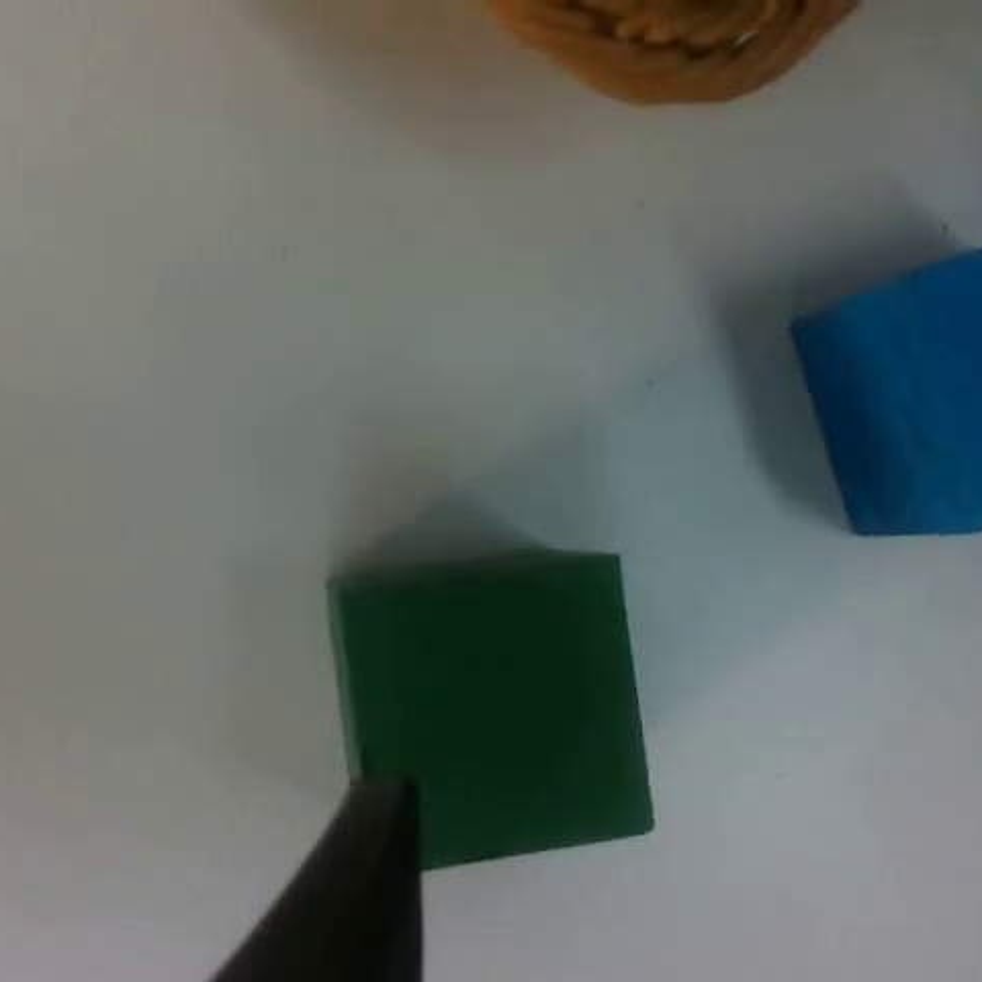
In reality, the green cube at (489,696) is 5.0cm wide.
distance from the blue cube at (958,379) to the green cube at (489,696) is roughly 10.3cm
